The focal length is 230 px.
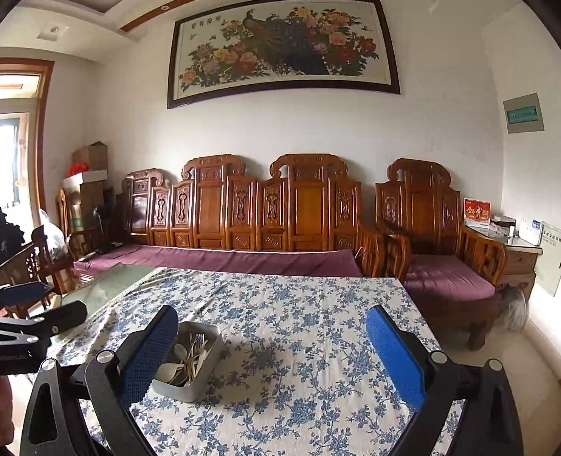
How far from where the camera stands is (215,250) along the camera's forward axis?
5.241 feet

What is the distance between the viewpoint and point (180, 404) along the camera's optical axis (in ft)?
1.076

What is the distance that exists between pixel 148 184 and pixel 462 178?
2.554 meters

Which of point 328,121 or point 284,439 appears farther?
point 328,121

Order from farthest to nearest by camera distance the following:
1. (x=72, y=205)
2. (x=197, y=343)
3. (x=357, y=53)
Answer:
1. (x=72, y=205)
2. (x=357, y=53)
3. (x=197, y=343)

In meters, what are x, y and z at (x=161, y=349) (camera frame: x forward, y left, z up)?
(0.087, 0.055, -0.056)

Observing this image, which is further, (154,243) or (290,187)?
(154,243)

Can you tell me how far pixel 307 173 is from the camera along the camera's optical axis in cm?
154.1

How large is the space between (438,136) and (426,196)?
494 millimetres

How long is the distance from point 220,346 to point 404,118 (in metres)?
1.746

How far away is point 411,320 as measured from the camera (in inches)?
22.99

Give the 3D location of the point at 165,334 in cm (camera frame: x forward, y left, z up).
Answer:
(9.3, 5.5, -5.0)

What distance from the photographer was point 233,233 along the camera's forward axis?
1.624m

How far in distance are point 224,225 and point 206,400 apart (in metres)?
1.360

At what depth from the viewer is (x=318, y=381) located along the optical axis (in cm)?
40.7

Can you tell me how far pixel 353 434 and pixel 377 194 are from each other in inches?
56.74

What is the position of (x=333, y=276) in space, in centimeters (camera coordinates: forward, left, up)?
(114.5, -26.9, -24.2)

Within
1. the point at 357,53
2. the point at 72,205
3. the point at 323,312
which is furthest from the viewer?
the point at 72,205

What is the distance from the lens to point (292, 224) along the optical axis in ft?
5.110

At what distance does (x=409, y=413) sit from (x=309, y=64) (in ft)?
6.203

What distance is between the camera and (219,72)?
1.489 m

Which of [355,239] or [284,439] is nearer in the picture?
[284,439]

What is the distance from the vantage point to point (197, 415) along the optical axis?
30.9cm
